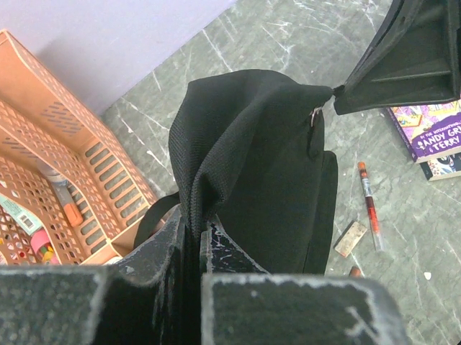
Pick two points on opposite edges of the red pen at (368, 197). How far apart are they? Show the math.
Physical span ≈ 14.1 cm
Edge pixels: (360, 161), (380, 250)
Apparent span = √((380 − 360)² + (250 − 161)²) = 91 px
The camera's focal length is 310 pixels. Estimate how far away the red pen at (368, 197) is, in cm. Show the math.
Depth = focal length × physical span / apparent span = 310 × 14.1 / 91 = 48.0 cm
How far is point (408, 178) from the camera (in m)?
0.48
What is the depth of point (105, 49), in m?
0.60
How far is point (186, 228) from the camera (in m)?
0.11
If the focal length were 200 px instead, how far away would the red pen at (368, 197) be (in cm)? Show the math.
Depth = focal length × physical span / apparent span = 200 × 14.1 / 91 = 31.0 cm
